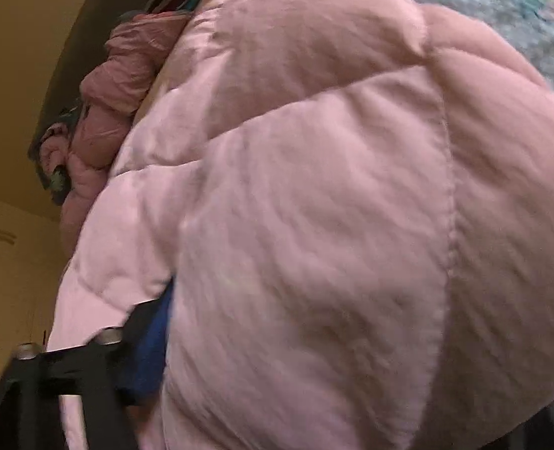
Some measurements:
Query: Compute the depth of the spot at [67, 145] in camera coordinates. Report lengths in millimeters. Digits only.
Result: 1289
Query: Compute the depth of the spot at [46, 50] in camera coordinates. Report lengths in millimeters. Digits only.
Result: 1378
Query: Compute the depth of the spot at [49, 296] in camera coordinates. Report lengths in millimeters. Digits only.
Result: 1952
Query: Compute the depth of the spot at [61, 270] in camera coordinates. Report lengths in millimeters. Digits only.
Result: 2179
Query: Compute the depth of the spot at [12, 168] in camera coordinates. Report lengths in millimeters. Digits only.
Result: 1869
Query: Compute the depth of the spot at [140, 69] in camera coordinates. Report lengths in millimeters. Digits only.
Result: 981
